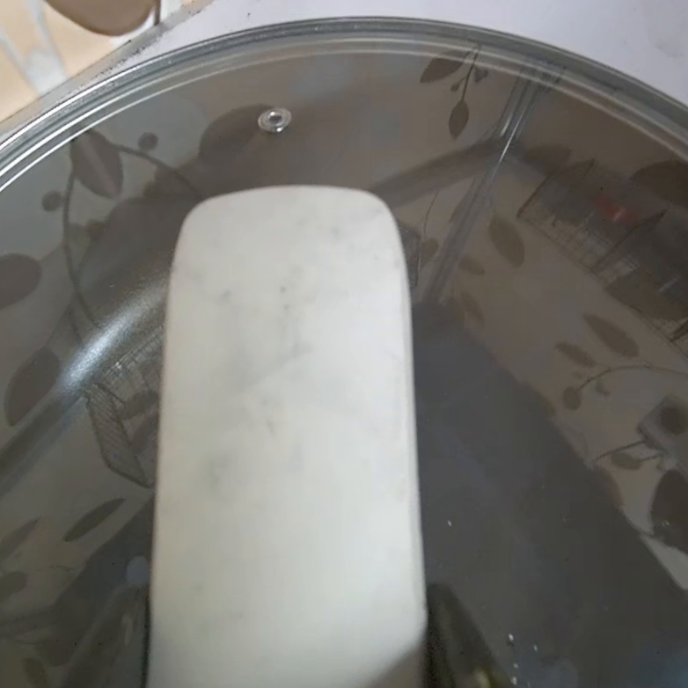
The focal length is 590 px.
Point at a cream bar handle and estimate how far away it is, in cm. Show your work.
Pixel: (284, 441)
Edges: (155, 498), (420, 498)
Size in the image = 420 − 155 = 265 px
Real size ≈ 4.0 cm
Distance from the camera = focal length × real size ÷ size in the image = 590 × 4.0 ÷ 265 = 8.9 cm
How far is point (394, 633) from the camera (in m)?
0.081
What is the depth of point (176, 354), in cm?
9.4
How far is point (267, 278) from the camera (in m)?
0.102
